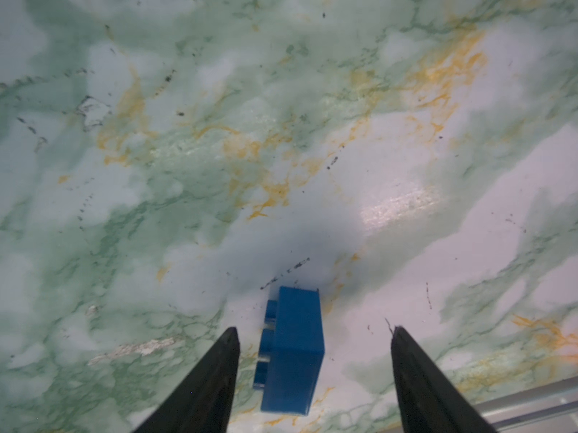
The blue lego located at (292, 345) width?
24 mm
